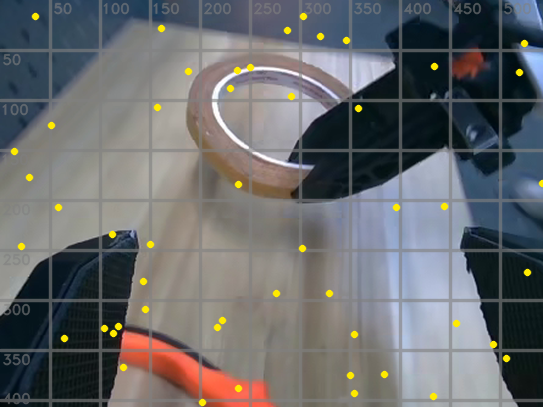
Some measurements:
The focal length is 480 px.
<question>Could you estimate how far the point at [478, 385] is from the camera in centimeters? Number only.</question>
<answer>20.9</answer>
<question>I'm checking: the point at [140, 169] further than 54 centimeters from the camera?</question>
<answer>nope</answer>
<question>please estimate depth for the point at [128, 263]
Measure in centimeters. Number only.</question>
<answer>9.9</answer>
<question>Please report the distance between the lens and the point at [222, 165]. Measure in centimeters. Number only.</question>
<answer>23.2</answer>
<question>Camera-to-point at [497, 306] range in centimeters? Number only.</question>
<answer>9.2</answer>
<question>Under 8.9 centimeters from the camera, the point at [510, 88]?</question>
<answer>nope</answer>
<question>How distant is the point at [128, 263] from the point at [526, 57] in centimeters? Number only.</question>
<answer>14.8</answer>
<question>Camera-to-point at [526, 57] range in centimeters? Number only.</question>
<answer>16.5</answer>
